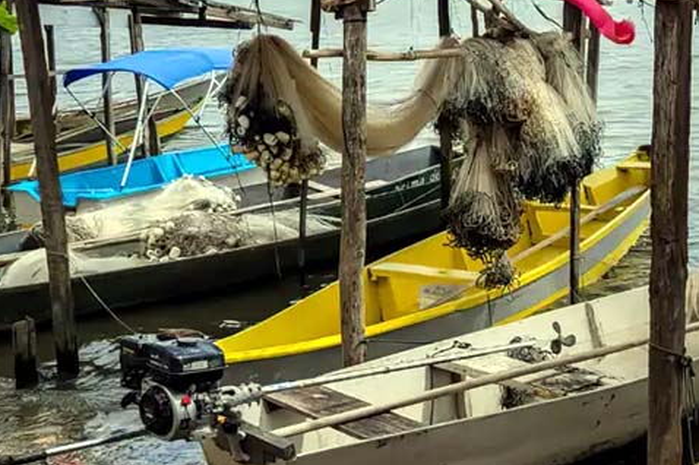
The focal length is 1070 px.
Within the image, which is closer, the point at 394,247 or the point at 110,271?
the point at 110,271

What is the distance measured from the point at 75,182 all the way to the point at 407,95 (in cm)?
731

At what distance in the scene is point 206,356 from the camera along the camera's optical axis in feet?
16.2

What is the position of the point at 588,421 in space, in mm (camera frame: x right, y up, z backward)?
(1413, -1122, -6255)

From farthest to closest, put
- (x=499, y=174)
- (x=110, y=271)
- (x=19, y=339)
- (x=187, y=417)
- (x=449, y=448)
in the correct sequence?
(x=110, y=271)
(x=19, y=339)
(x=499, y=174)
(x=449, y=448)
(x=187, y=417)

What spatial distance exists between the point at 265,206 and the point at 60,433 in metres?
5.09

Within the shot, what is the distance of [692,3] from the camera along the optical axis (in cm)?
446

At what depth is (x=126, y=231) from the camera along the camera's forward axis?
11.4m

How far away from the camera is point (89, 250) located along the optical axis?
10.9m

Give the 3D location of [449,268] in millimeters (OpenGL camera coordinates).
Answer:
(909, -324, -9648)

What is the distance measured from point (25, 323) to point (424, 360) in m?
3.64

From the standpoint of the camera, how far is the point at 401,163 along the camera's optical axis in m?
15.5

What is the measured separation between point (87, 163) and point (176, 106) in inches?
165

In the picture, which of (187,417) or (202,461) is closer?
(187,417)

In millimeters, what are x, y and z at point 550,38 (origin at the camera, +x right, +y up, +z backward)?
(1403, 1357, -7301)

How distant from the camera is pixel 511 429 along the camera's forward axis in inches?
232

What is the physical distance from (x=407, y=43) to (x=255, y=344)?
1856 inches

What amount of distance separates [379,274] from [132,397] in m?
4.00

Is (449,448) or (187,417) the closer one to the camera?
(187,417)

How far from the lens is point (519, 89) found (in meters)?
6.76

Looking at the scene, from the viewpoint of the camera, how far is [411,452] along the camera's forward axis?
5.50 meters

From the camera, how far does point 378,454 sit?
5.38 m

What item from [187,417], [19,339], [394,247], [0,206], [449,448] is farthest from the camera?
[0,206]
